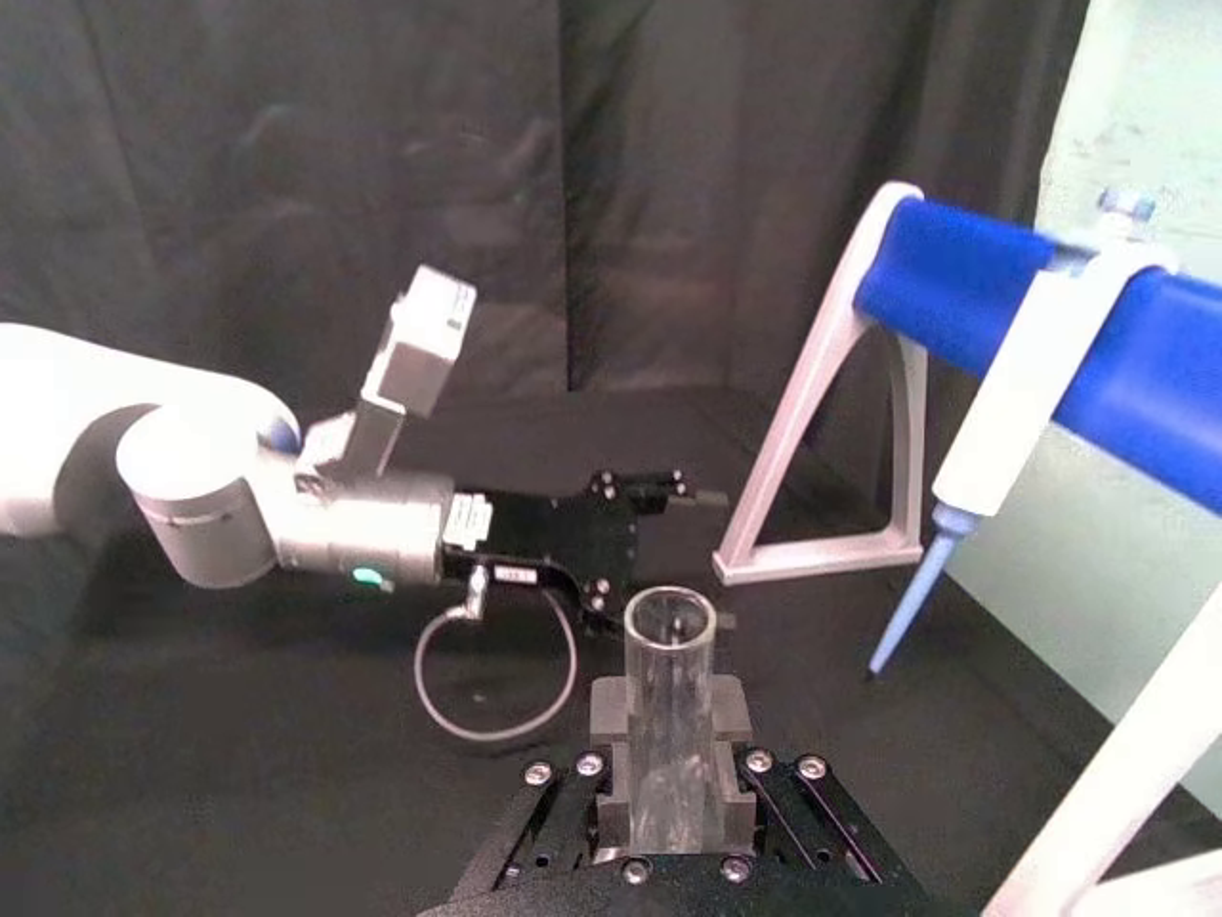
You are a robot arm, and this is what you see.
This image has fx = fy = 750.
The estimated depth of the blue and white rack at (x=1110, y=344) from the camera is 299 mm.
